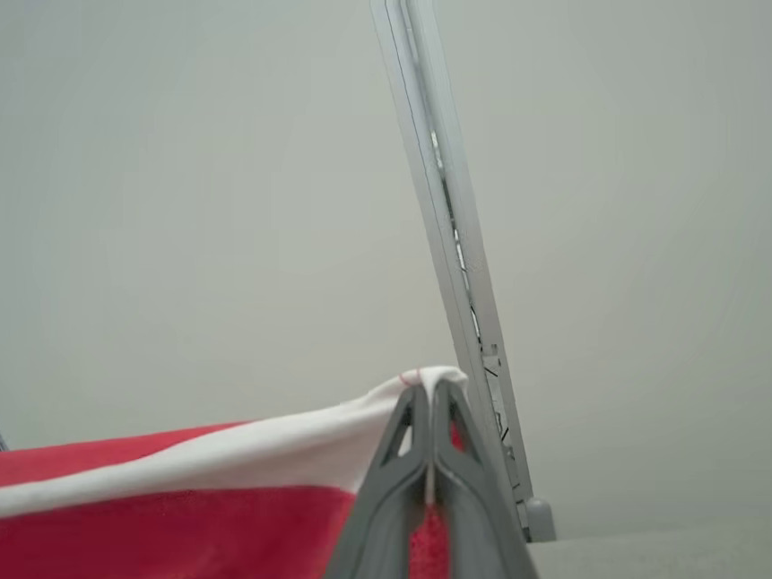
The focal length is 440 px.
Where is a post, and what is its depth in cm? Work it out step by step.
Pixel: (452, 269)
Edge pixels: (437, 276), (487, 264)
Apparent span = sqrt((487 - 437)^2 + (276 - 264)^2) = 51 px
True span ≈ 6.7 cm
Depth = focal length * true span / apparent span = 440 * 6.7 / 51 = 57.8 cm
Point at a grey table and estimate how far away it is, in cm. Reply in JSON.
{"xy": [748, 574], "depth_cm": 32.5}
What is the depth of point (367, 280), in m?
0.614
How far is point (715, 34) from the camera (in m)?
0.464
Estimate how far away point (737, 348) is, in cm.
52.7
